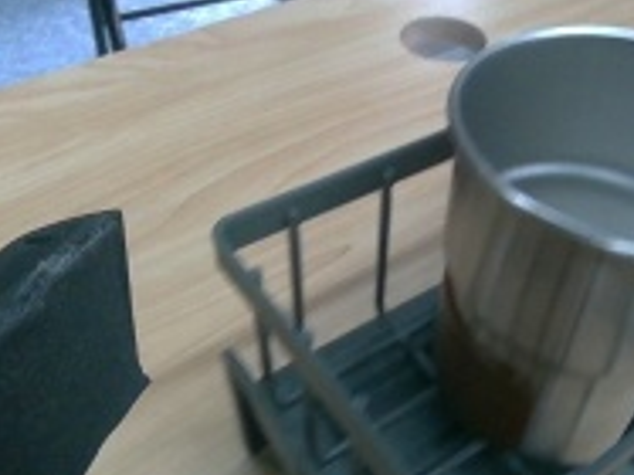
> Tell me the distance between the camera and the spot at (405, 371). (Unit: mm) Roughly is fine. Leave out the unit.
213
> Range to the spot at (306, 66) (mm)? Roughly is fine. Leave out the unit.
399
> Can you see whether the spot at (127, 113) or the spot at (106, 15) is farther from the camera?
spot at (106, 15)
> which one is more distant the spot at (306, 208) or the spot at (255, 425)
spot at (255, 425)
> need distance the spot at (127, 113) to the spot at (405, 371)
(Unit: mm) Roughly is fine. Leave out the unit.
221
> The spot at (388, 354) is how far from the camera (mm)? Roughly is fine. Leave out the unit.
217
